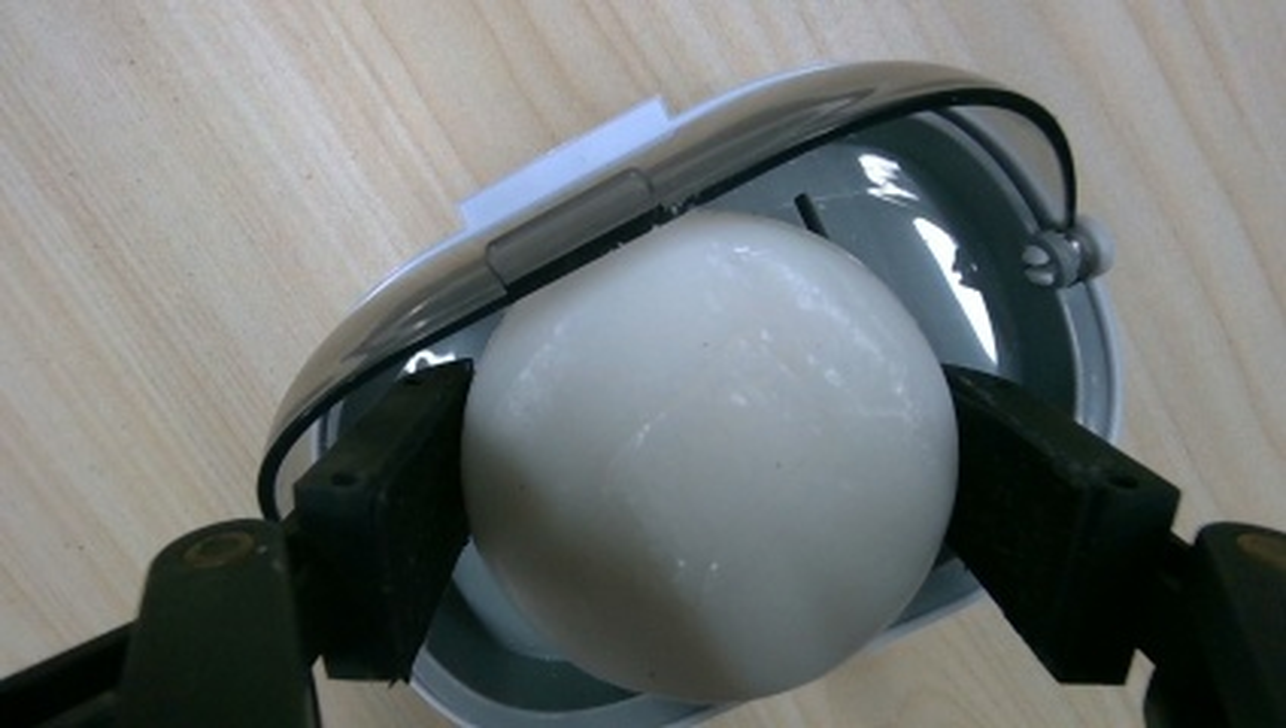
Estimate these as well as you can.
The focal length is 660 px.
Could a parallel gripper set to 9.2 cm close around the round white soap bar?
Yes

